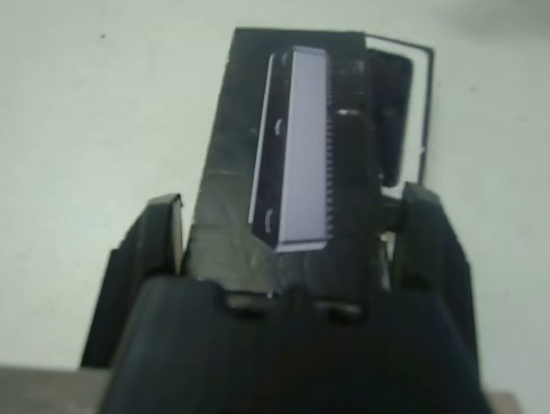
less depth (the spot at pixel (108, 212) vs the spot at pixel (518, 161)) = The spot at pixel (108, 212)
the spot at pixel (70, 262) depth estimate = 128 mm
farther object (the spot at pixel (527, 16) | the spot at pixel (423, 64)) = The spot at pixel (527, 16)
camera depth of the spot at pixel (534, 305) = 133 mm
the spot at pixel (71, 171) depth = 151 mm
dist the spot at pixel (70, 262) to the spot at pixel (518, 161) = 215 mm
